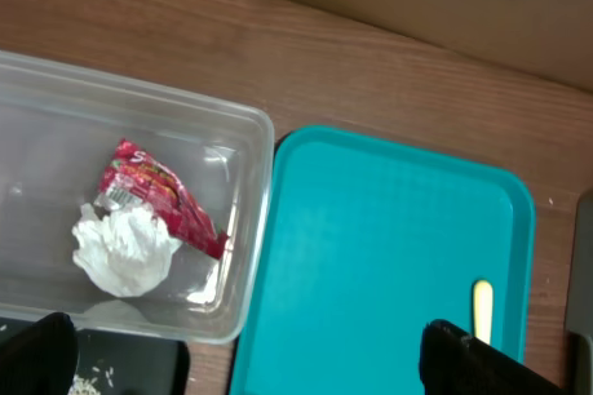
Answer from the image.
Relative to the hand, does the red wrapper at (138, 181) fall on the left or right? Left.
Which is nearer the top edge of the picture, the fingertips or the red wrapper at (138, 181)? The red wrapper at (138, 181).
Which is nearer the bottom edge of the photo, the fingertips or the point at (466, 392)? The point at (466, 392).
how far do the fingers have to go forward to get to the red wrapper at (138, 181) 0.288 m.
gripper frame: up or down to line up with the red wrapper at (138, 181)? Down.
